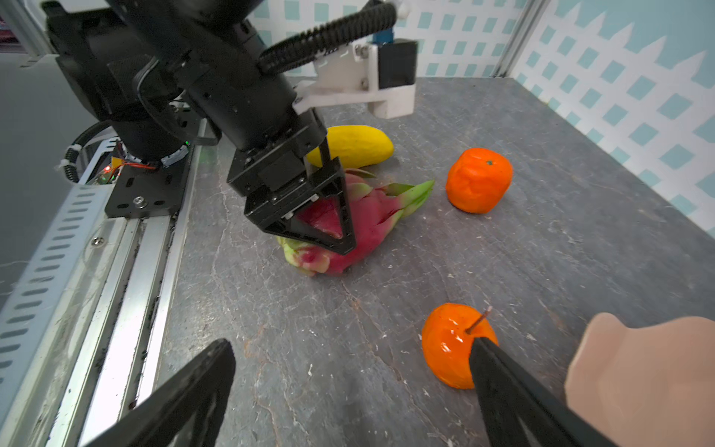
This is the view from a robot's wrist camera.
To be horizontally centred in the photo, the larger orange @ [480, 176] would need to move left.
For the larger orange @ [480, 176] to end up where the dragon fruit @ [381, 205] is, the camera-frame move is 4.9 inches left, 1.4 inches down and 2.0 inches back.
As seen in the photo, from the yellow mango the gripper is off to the left.
